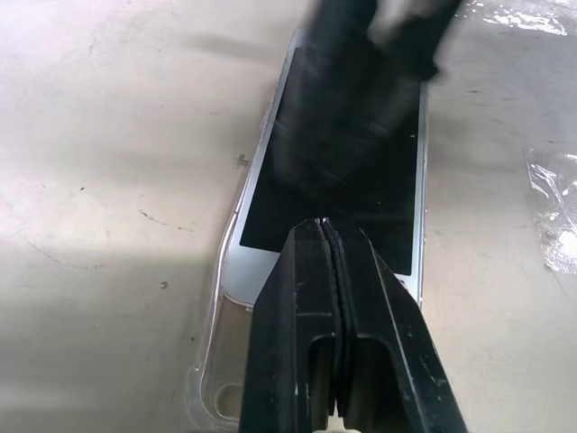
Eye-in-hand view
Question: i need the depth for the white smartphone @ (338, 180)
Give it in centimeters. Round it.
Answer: The range from the camera to the white smartphone @ (338, 180) is 11 cm.

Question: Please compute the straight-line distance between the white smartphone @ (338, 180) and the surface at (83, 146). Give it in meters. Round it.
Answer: A string stretched from the white smartphone @ (338, 180) to the surface at (83, 146) would measure 0.09 m.

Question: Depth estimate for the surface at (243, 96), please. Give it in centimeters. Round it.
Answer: The estimated depth of the surface at (243, 96) from the camera is 14 cm.

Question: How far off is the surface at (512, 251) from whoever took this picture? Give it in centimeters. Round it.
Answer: The surface at (512, 251) is at a depth of 11 cm.

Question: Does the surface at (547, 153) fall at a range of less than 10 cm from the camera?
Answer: Nope.

